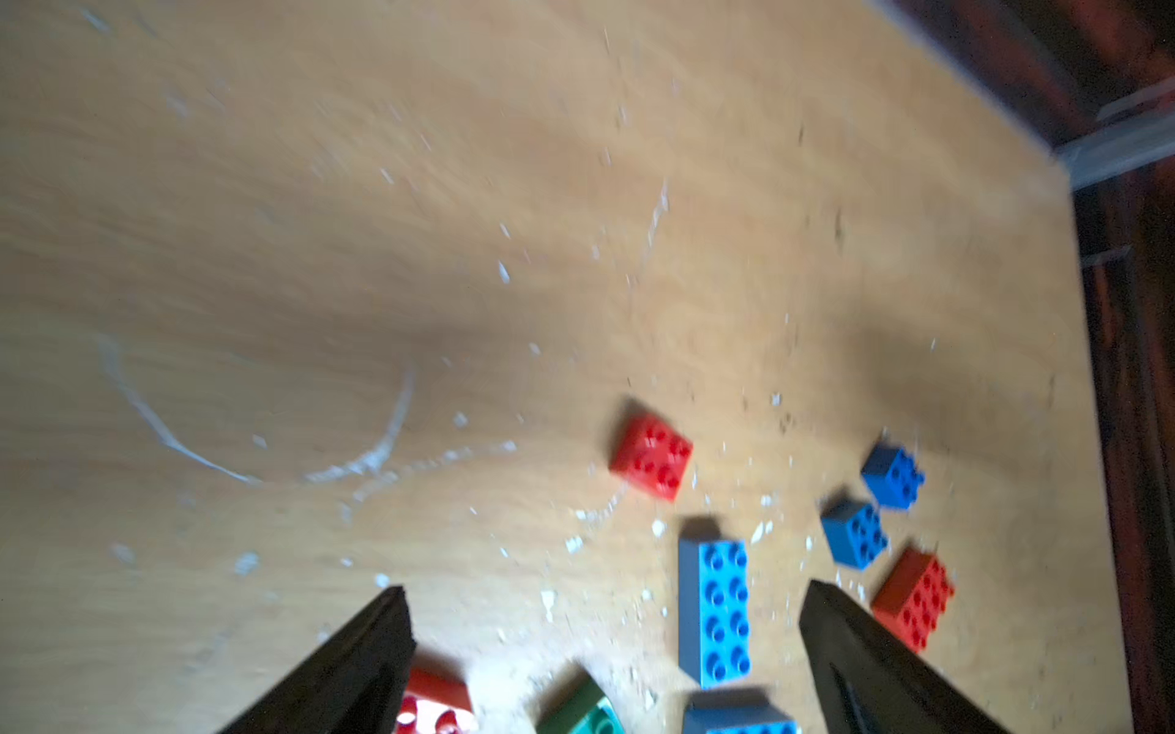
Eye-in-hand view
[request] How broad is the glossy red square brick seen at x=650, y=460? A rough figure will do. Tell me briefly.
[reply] Close to 4 cm.
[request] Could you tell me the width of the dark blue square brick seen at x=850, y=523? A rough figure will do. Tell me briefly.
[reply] It measures about 4 cm.
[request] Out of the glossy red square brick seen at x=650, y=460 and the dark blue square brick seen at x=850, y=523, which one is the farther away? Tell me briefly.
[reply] It's the dark blue square brick.
